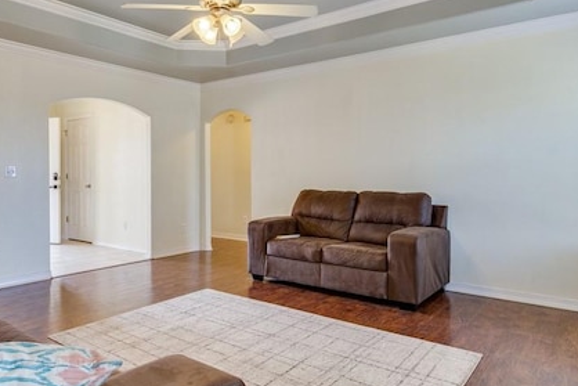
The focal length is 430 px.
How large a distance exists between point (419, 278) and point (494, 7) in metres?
2.33

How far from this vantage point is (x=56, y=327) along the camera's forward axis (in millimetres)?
3099

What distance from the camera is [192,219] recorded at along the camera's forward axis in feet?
21.0

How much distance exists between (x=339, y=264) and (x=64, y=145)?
5.76 metres

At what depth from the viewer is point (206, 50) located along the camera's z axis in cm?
533

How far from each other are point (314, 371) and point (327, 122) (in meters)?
3.34

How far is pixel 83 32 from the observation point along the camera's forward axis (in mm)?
4119

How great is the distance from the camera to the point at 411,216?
4388 millimetres

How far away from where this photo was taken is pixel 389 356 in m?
2.85

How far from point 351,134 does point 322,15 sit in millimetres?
1372

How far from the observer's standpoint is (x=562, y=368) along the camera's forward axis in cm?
280

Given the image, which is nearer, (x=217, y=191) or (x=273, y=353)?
(x=273, y=353)

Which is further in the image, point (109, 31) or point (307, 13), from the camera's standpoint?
point (109, 31)

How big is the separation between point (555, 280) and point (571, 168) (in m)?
1.00

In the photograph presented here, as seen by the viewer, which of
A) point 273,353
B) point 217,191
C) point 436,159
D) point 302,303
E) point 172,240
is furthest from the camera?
point 217,191

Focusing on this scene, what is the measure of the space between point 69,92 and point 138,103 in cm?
99

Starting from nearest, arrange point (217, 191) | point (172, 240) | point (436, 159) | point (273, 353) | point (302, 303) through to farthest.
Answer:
point (273, 353) < point (302, 303) < point (436, 159) < point (172, 240) < point (217, 191)

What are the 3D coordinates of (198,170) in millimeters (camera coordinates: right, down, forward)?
(-1412, -344, 6461)

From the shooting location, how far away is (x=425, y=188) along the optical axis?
4.72m

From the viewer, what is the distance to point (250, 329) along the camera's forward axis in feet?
10.5

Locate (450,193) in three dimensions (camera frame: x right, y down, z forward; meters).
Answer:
(1.61, 0.00, 4.59)

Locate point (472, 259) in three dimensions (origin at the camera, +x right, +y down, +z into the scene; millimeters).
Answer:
(1773, 651, 4487)

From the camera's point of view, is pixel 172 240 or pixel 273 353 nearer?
pixel 273 353
